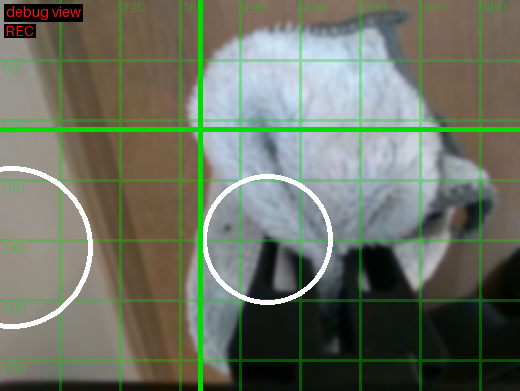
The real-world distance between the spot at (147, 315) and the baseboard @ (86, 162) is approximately 272 mm.
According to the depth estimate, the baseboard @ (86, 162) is 439 mm from the camera.
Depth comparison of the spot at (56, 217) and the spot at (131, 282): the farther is the spot at (131, 282).
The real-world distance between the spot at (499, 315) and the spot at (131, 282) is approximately 506 mm.
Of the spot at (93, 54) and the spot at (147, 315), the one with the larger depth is the spot at (147, 315).
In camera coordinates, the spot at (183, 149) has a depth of 486 mm.
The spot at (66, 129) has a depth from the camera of 414 mm.
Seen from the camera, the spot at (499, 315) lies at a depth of 422 mm.
